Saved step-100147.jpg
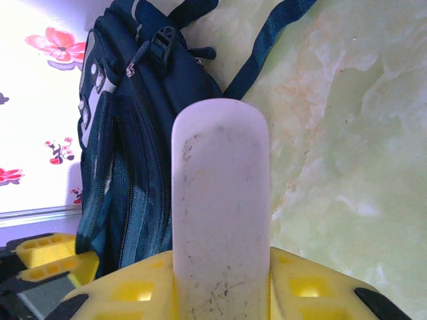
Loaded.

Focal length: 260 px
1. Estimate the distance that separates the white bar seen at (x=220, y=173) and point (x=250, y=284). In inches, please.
The estimated distance from point (x=250, y=284) to the white bar seen at (x=220, y=173) is 1.2 inches.
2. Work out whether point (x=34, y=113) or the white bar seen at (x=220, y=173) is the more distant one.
Depth comparison of point (x=34, y=113) and the white bar seen at (x=220, y=173): the farther is point (x=34, y=113).
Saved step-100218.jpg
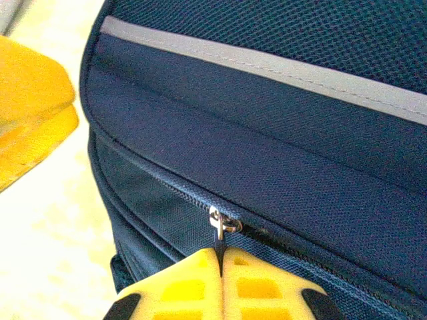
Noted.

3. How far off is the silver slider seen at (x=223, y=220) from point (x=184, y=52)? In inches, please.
Straight-line distance, point (x=184, y=52) to the silver slider seen at (x=223, y=220): 3.2 inches.
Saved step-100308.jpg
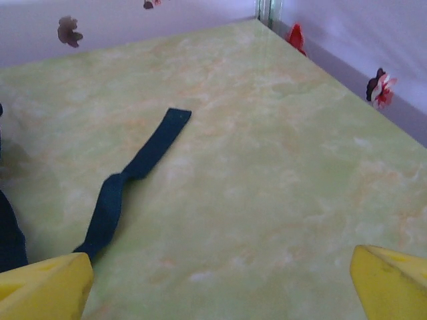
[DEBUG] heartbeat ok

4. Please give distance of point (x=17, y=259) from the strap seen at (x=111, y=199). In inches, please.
The strap seen at (x=111, y=199) lies at a distance from point (x=17, y=259) of about 2.5 inches.
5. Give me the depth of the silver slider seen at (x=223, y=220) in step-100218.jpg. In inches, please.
Along the camera's viewing axis, the silver slider seen at (x=223, y=220) in step-100218.jpg is 3.9 inches out.
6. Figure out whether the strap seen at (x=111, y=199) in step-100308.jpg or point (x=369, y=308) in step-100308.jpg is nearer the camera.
Point (x=369, y=308) in step-100308.jpg and the strap seen at (x=111, y=199) in step-100308.jpg differ in depth, and the closer of them is point (x=369, y=308) in step-100308.jpg.
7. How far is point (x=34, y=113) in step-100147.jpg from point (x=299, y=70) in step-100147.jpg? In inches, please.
The estimated distance from point (x=299, y=70) in step-100147.jpg to point (x=34, y=113) in step-100147.jpg is 24.0 inches.
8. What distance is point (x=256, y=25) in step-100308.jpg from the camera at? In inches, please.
From the lens, point (x=256, y=25) in step-100308.jpg is about 16.1 inches away.
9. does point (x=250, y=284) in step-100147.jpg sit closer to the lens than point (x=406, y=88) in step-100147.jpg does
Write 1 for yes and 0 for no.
1
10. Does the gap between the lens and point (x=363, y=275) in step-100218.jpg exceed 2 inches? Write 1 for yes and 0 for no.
1
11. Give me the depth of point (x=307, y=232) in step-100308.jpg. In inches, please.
The distance between the lens and point (x=307, y=232) in step-100308.jpg is 6.7 inches.
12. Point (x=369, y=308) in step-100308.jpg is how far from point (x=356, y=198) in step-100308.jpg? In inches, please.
Point (x=369, y=308) in step-100308.jpg lies at a distance from point (x=356, y=198) in step-100308.jpg of about 4.6 inches.
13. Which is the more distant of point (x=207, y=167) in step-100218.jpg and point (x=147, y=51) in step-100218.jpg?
Of point (x=207, y=167) in step-100218.jpg and point (x=147, y=51) in step-100218.jpg, the camera is farther from point (x=147, y=51) in step-100218.jpg.
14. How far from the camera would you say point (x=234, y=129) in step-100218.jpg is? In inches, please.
The distance between the lens and point (x=234, y=129) in step-100218.jpg is 4.5 inches.
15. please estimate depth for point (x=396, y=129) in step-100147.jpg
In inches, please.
The z-distance from the camera to point (x=396, y=129) in step-100147.jpg is 6.0 inches.
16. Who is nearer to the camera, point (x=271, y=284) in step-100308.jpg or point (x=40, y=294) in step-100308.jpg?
Looking at point (x=271, y=284) in step-100308.jpg and point (x=40, y=294) in step-100308.jpg, what sits nearer the lens is point (x=40, y=294) in step-100308.jpg.
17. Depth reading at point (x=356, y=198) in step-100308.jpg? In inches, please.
Relative to the camera, point (x=356, y=198) in step-100308.jpg sits at a depth of 7.3 inches.
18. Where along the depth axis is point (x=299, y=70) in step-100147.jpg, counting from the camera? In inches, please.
The camera sees point (x=299, y=70) in step-100147.jpg at a depth of 8.0 inches.
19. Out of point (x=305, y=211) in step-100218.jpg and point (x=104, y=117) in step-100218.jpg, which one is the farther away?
Given point (x=305, y=211) in step-100218.jpg and point (x=104, y=117) in step-100218.jpg, the farther one from the lens is point (x=104, y=117) in step-100218.jpg.
